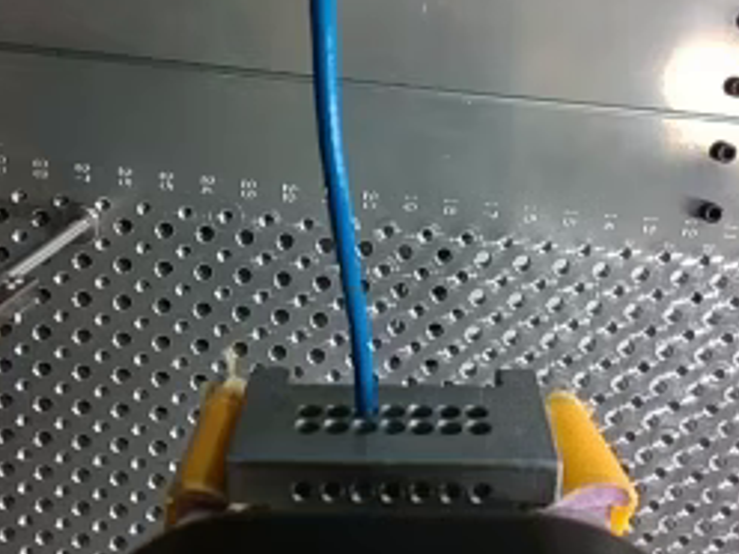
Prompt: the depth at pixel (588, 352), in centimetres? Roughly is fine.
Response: The range from the camera to pixel (588, 352) is 46 centimetres.

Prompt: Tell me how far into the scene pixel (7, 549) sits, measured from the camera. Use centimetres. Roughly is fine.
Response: The distance between the camera and pixel (7, 549) comes out to 50 centimetres.

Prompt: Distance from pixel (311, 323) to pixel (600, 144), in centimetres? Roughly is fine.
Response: The vector from pixel (600, 144) to pixel (311, 323) has a length of 17 centimetres.

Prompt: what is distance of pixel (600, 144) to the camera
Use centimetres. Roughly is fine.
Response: From the viewpoint of this photo, pixel (600, 144) is 43 centimetres away.

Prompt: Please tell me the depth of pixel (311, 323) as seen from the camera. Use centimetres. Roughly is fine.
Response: The image puts pixel (311, 323) at a depth of 46 centimetres.

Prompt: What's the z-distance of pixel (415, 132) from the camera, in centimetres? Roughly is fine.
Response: From the look of it, pixel (415, 132) is 43 centimetres from the camera.

